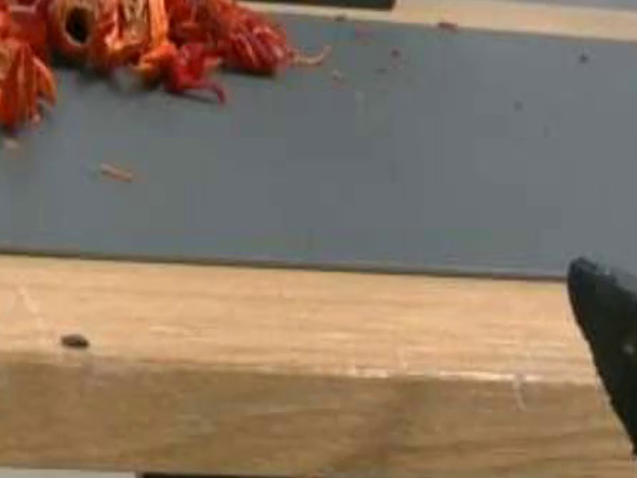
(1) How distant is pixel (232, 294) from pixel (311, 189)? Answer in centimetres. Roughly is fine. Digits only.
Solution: 7
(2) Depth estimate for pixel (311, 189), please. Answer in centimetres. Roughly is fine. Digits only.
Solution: 23
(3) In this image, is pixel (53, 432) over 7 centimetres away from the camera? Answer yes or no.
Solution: Yes.
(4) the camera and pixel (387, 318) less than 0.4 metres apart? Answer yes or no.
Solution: Yes.
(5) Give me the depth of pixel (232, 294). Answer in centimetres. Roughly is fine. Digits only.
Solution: 17
